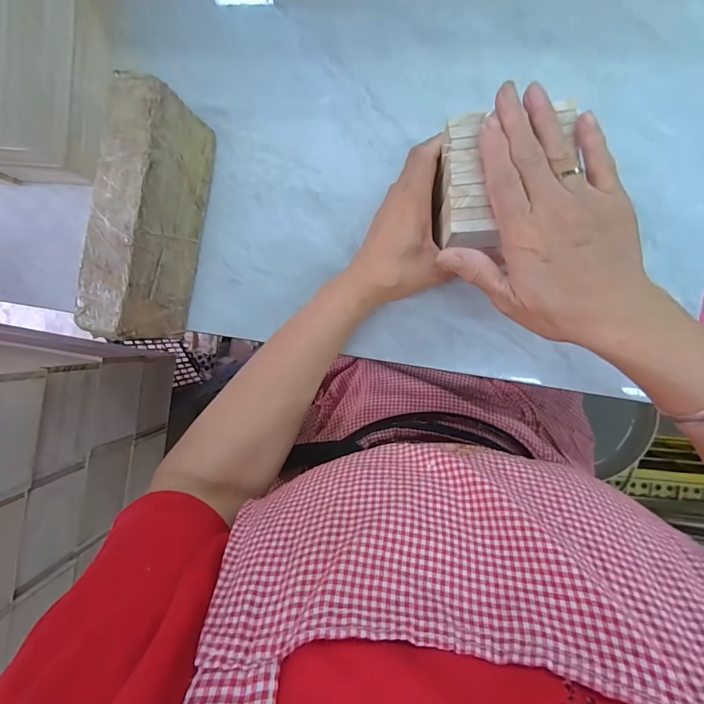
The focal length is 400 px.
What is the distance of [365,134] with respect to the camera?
39.8 cm

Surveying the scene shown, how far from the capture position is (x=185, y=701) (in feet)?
0.473

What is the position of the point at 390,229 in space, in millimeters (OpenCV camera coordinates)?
(32, -102, 334)

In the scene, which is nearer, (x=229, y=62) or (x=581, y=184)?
(x=581, y=184)

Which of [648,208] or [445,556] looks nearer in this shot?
[445,556]

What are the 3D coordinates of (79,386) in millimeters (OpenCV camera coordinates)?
(-319, 40, 468)

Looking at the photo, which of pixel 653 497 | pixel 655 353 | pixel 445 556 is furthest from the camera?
pixel 653 497

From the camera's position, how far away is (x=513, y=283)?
275 millimetres

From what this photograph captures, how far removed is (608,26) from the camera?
0.369 meters

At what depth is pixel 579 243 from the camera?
25.3cm

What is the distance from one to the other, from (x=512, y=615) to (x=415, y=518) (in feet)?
0.185

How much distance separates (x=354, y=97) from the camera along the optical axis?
1.298ft

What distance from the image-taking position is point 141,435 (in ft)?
1.994

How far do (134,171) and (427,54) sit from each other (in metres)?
0.292

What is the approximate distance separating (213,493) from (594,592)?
23.5 centimetres

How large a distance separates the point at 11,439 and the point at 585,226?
1.675 feet

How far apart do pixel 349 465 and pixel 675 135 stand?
1.394 ft

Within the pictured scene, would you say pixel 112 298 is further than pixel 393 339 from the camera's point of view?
No

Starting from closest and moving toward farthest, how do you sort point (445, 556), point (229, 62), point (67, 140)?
point (445, 556) → point (67, 140) → point (229, 62)

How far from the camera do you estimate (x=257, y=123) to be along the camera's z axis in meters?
0.412

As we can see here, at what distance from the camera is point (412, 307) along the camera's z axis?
0.396m

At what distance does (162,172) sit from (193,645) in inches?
13.21

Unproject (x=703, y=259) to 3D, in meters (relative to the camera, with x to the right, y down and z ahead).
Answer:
(0.329, -0.087, 0.374)
